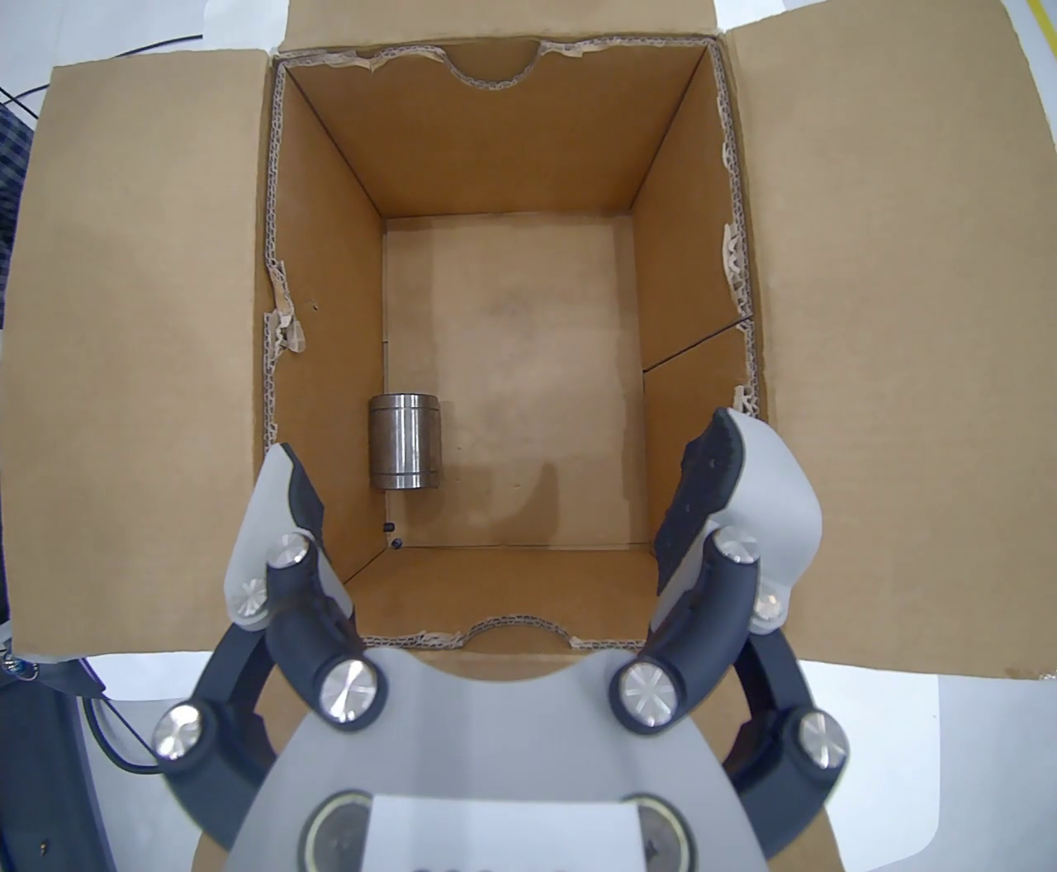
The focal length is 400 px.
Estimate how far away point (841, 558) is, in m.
0.155
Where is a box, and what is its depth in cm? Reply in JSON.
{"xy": [589, 225], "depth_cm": 33.3}
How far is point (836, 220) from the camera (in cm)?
15.9
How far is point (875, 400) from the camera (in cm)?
15.1
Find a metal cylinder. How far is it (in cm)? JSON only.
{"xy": [405, 422], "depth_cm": 28.7}
